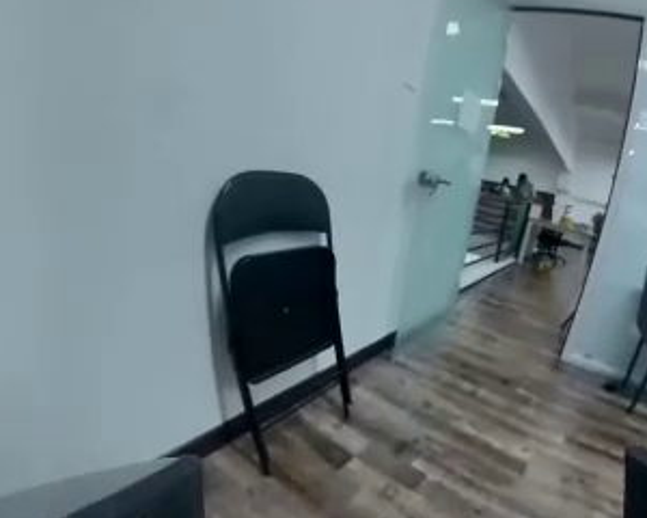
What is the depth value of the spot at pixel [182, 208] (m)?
roughly 0.90m
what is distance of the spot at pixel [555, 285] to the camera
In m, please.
roughly 3.48m
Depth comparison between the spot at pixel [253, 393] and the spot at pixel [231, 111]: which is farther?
the spot at pixel [253, 393]
